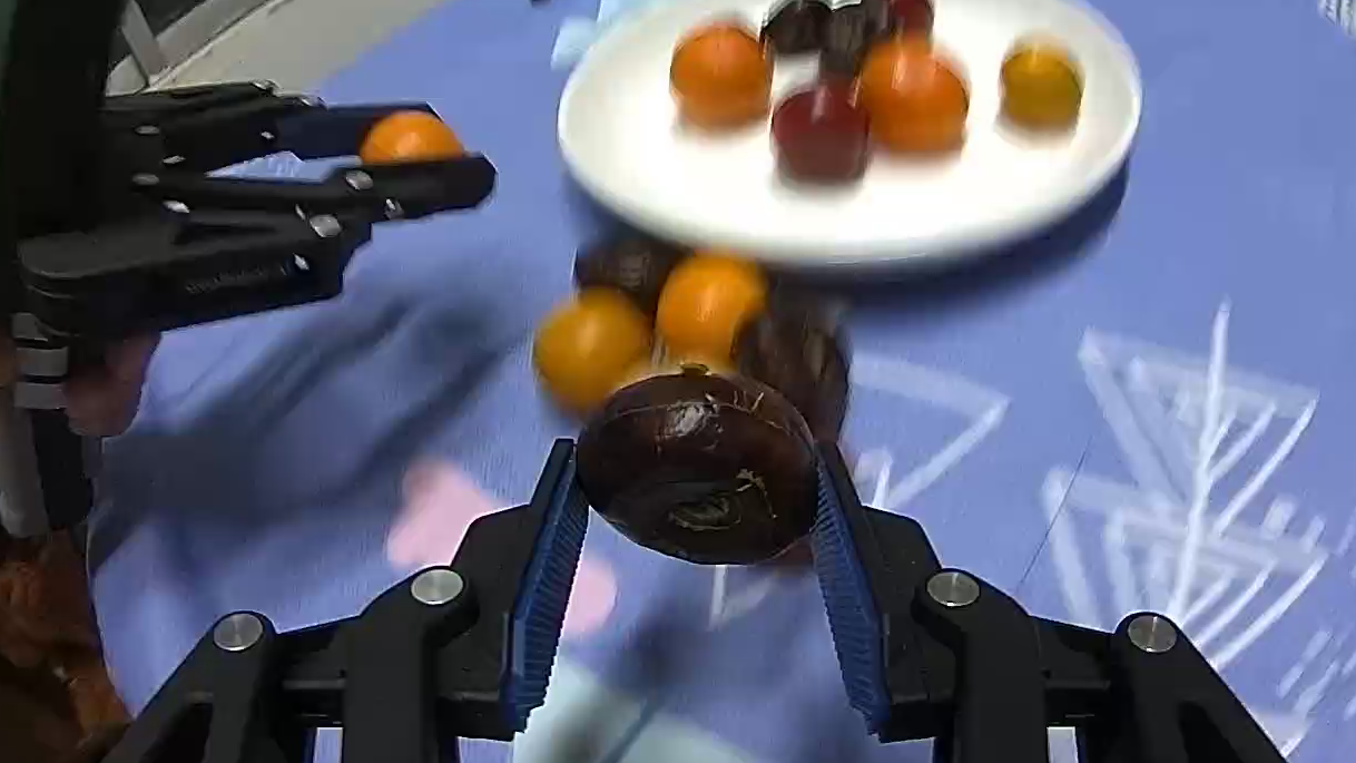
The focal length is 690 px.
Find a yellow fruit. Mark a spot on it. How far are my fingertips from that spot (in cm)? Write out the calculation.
Where the fingertips would meet: at (704, 474), depth ≈ 12.9 cm
Yellow fruit: at (591, 338), depth ≈ 20.0 cm
Forward = object depth − fingertip depth = 20.0 − 12.9 = 7.1 cm
Right of the fingertips ≈ -3.3 cm
Down from the fingertips ≈ -2.1 cm
Distance = √(forward² + right² + down²) = √(7.1² + (-3.3)² + (-2.1)²) = 8.1 cm
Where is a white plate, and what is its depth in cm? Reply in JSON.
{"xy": [696, 187], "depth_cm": 28.2}
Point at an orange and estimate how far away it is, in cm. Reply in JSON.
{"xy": [405, 131], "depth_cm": 19.8}
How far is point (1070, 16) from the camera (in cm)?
28.3
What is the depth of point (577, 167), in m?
0.255
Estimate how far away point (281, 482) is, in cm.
21.8
